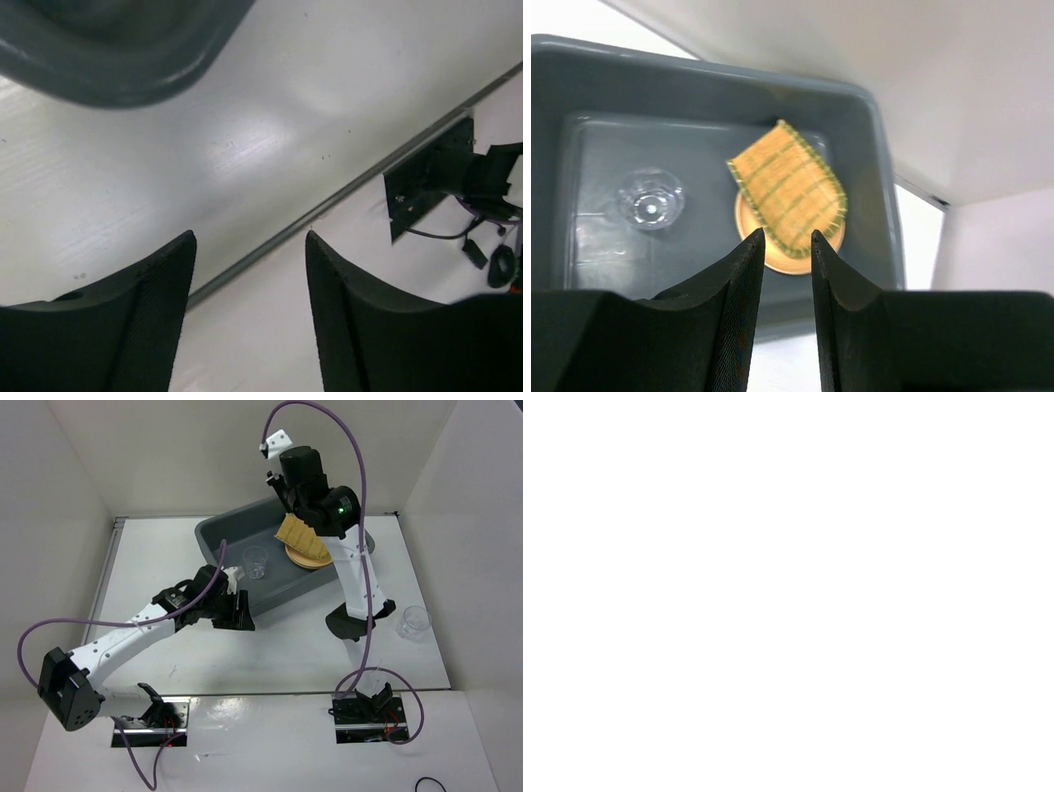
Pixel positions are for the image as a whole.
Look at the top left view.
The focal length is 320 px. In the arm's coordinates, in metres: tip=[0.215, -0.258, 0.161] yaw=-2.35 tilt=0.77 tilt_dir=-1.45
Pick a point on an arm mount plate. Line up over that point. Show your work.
Arm mount plate: at (408, 184)
Spot straight below the gripper: (164, 172)
Offset right in the picture: about 0.335 m
Offset up in the picture: about -0.053 m
Picture right, in the arm's axes = (cos(yaw), sin(yaw)) = (cos(-2.35), sin(-2.35)) = (-0.703, -0.711)
Picture up, in the arm's axes = (-sin(yaw), cos(yaw)) = (0.711, -0.703)
Move = offset right * picture right + offset up * picture up = 0.335 * (-0.703, -0.711) + (-0.053) * (0.711, -0.703) = (-0.273, -0.201) m
Target = tip + move = (0.215, -0.258) + (-0.273, -0.201) = (-0.058, -0.459) m
Distance to move = sqrt((-0.273)^2 + (-0.201)^2) = 0.339 m
Lined up to begin with (within 0.02 m)? 0.339 >= 0.02, so no
